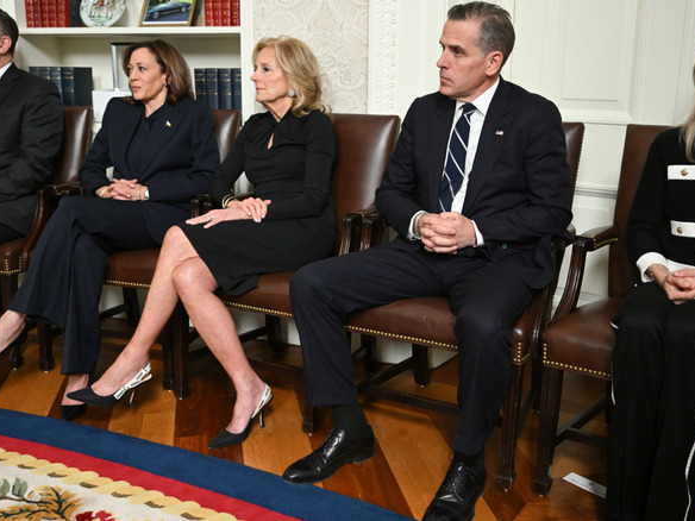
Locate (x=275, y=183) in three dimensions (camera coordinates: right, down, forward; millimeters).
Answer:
(-269, -286, 2913)

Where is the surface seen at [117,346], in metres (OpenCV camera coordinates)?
(-1.01, 0.38, 3.43)

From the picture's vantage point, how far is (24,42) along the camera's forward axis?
3757mm

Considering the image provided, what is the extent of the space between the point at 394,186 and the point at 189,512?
1.23 m

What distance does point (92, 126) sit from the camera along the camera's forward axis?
3412 mm

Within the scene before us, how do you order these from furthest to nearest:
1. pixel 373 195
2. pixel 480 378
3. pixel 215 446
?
pixel 373 195 > pixel 215 446 > pixel 480 378

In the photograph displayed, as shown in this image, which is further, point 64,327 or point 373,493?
point 64,327

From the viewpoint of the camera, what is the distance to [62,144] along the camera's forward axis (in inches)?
133

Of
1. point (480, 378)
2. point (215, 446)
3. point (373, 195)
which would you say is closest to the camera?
point (480, 378)

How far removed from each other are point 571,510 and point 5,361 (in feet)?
7.61

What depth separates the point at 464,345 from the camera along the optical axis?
6.91 feet

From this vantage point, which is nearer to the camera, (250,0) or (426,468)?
(426,468)

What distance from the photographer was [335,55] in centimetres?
320

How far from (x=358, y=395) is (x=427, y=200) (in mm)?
679

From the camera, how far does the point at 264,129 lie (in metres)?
2.97

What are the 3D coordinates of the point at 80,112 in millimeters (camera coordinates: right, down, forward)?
(-1162, -644, 3388)

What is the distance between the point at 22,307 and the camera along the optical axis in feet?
9.00

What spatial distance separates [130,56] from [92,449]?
5.21ft

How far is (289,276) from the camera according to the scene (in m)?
2.61

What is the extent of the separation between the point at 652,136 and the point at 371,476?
4.52 feet

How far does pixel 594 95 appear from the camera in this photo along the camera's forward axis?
2.95 metres

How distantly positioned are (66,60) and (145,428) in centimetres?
226

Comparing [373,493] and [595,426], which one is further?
[595,426]
